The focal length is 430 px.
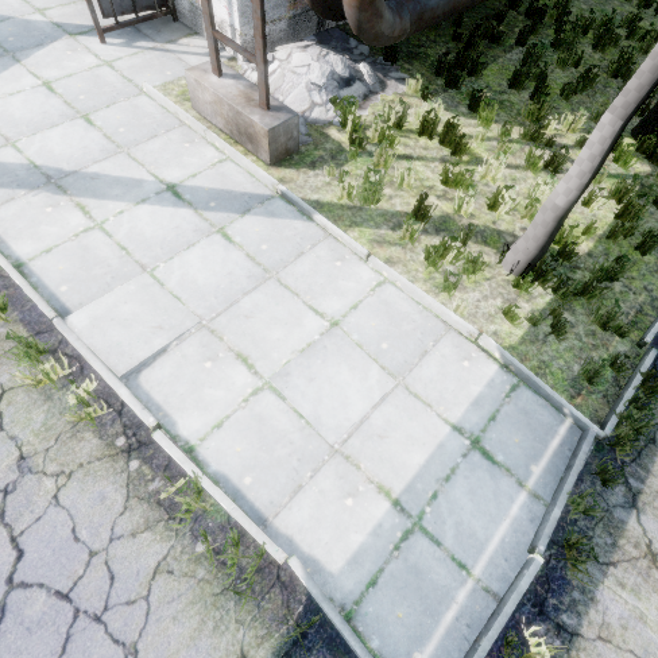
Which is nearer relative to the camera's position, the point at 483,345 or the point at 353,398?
the point at 353,398

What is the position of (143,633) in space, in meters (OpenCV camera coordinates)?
(-1.40, 2.33, 3.48)

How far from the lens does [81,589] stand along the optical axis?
3.61 m

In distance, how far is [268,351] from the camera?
4.78 meters

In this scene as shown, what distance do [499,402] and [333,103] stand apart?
5.39 m

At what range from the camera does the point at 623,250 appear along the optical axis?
594cm

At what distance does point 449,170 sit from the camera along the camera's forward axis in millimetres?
6575

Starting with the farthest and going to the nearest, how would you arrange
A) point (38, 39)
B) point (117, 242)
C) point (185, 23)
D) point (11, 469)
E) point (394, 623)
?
point (185, 23) > point (38, 39) > point (117, 242) > point (11, 469) > point (394, 623)

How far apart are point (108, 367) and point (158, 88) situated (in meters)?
4.92

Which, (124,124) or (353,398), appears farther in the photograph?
(124,124)

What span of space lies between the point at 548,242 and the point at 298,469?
12.6 feet

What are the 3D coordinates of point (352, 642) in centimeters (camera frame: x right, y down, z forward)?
(20, 242, 336)

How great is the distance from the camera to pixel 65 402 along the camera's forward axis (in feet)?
14.4

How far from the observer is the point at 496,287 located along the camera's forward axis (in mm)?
5430

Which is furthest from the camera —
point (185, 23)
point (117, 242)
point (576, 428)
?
point (185, 23)

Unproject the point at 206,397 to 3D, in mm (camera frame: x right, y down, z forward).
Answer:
(-1201, 682, 4476)

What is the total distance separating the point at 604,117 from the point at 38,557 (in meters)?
6.27

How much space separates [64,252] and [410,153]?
4.97m

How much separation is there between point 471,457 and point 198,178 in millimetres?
4996

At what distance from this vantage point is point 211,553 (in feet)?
12.2

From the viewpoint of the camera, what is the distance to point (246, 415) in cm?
440

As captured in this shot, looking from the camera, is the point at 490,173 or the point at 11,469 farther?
the point at 490,173

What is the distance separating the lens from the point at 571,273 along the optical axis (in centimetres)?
564
